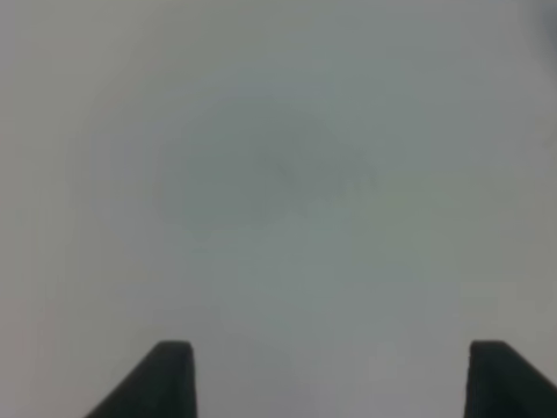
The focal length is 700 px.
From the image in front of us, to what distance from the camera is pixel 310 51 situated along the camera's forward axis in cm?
49.0

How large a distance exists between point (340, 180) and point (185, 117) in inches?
4.28

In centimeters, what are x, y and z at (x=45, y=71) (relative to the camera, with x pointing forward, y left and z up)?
(47.2, 15.3, 9.1)

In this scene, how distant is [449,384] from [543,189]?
145 millimetres

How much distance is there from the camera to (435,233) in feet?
1.354

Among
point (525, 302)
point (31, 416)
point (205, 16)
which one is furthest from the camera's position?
point (205, 16)

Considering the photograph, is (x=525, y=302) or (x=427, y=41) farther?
(x=427, y=41)

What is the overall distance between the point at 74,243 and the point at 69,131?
81 millimetres

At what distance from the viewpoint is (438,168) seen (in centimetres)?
43.8

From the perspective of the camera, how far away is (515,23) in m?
0.513

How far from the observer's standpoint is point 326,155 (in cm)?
44.2

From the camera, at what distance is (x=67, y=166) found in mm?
431

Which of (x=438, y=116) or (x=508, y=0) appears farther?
(x=508, y=0)

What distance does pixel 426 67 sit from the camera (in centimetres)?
48.6

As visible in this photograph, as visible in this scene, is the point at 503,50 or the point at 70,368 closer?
the point at 70,368

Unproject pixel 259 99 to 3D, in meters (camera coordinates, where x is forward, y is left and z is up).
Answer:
(0.465, 0.013, 0.072)

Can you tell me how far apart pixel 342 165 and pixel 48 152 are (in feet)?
0.588

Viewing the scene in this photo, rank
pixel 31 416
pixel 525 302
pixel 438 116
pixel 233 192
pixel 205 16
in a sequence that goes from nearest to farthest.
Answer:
pixel 31 416 < pixel 525 302 < pixel 233 192 < pixel 438 116 < pixel 205 16

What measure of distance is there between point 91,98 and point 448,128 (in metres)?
0.232

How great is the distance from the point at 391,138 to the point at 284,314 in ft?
0.461

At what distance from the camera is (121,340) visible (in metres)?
0.372

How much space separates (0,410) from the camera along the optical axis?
352mm

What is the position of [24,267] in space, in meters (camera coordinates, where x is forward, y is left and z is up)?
(0.394, 0.137, -0.032)
